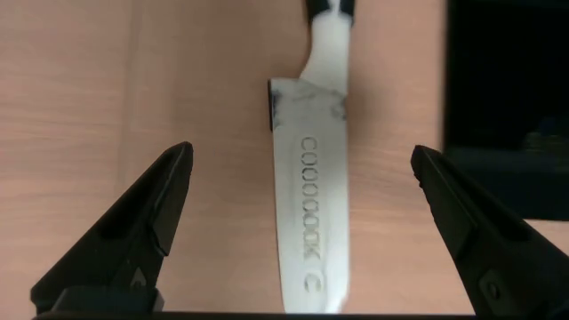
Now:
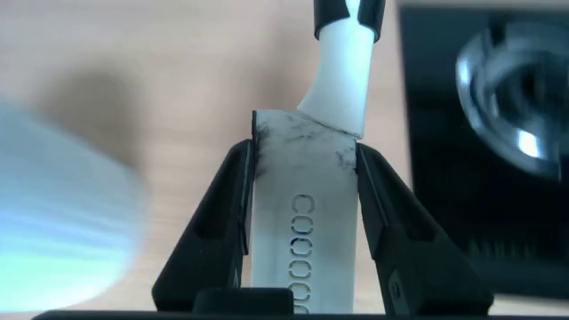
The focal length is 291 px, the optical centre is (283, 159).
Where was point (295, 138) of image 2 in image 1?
moved
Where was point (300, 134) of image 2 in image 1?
moved
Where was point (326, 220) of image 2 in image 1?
moved
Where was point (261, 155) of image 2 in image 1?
moved
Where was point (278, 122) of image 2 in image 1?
moved
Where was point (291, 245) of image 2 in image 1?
moved
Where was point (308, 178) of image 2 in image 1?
moved
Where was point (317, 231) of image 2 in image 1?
moved
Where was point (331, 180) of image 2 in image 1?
moved
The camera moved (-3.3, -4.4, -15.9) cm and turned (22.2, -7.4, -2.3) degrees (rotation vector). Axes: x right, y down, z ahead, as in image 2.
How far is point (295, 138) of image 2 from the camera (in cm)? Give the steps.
Match in image 1: it moved, so can't triangulate
Depth ≈ 12.6 cm
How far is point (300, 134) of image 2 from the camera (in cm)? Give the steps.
Match in image 1: it moved, so can't triangulate
Depth ≈ 12.6 cm
